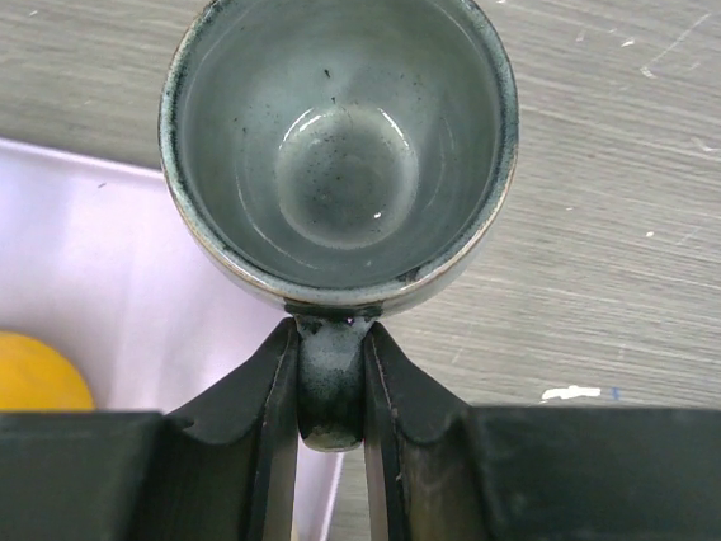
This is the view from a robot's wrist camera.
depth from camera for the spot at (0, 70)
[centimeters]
20.1 cm
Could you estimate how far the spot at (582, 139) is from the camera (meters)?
0.251 m
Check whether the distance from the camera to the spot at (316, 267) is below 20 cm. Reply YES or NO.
YES
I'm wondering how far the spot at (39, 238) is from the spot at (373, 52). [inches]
6.7 in
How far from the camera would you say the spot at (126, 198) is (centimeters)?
21.3 cm
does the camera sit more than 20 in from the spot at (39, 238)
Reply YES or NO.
NO
